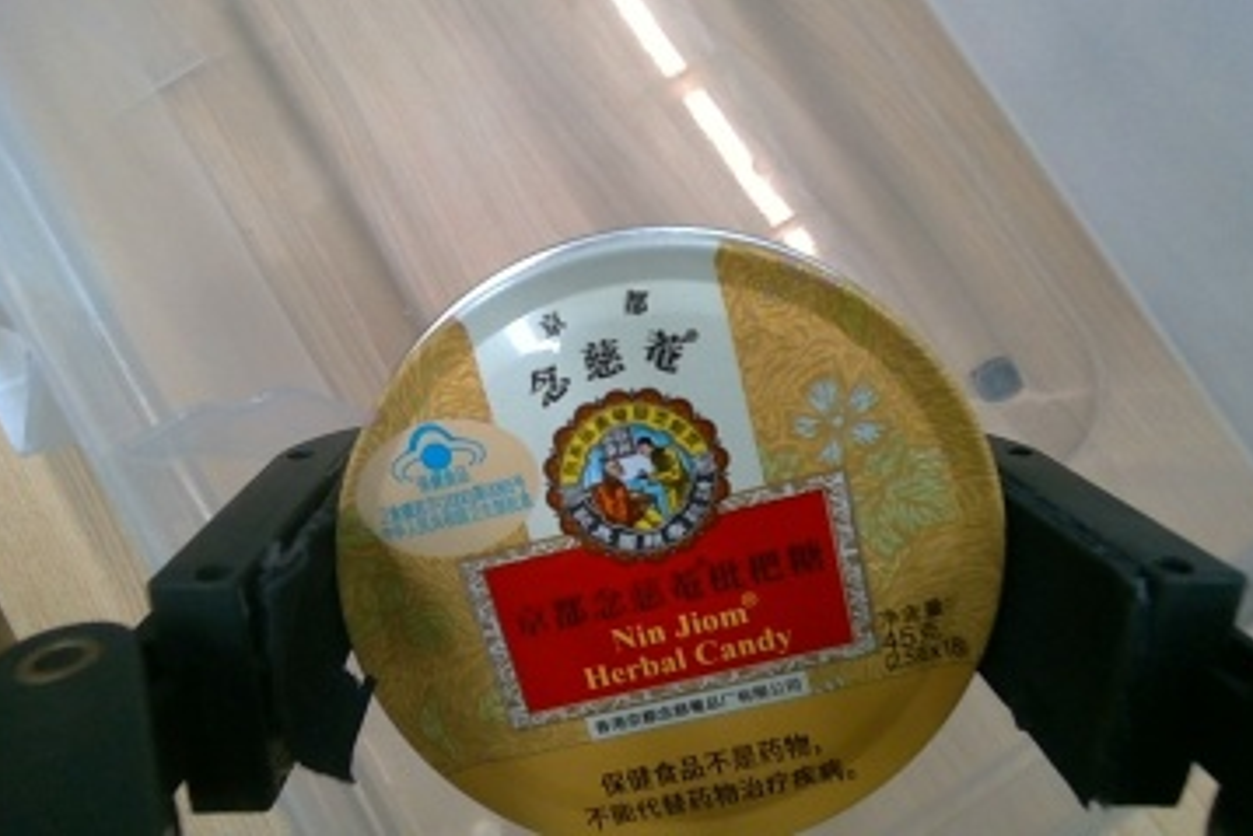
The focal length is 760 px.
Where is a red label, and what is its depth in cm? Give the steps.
Location: (617, 627)
Edge pixels: (506, 642), (837, 566)
Apparent size = √((837 - 506)² + (642 - 566)²) = 340 px
True size ≈ 3.1 cm
Distance from the camera = focal length × true size / apparent size = 760 × 3.1 / 340 = 6.9 cm
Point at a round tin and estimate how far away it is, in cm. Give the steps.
Location: (670, 529)
Edge pixels: (341, 529), (1002, 529)
Apparent size = 1002 - 341 = 661 px
True size ≈ 6.0 cm
Distance from the camera = focal length × true size / apparent size = 760 × 6.0 / 661 = 6.9 cm
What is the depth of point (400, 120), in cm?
20.5
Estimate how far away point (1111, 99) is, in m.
0.203
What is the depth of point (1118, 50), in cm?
20.4
